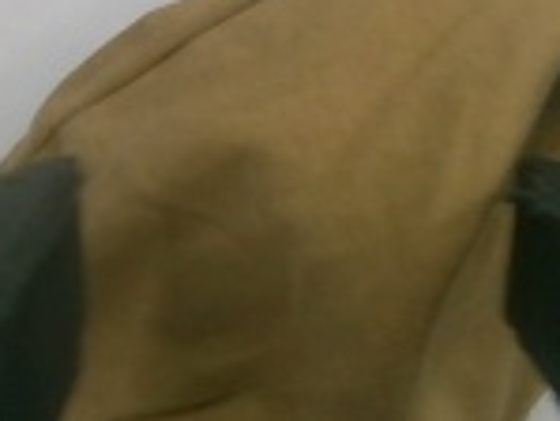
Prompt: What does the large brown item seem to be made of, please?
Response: Fabric

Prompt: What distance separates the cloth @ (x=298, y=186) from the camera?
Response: 96 millimeters

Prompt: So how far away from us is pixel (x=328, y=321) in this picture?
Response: 97 millimeters

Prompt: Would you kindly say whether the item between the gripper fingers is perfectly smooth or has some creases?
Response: It has some soft creases and folds in it.

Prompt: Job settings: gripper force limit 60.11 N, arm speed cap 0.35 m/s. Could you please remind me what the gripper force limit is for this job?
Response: The gripper force limit is 60.11 N.

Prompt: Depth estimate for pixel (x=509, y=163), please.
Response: 101 millimeters

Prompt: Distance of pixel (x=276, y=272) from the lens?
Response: 97 millimeters

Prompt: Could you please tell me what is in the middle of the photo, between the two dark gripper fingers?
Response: It looks like a piece of brown cloth, possibly a garment.

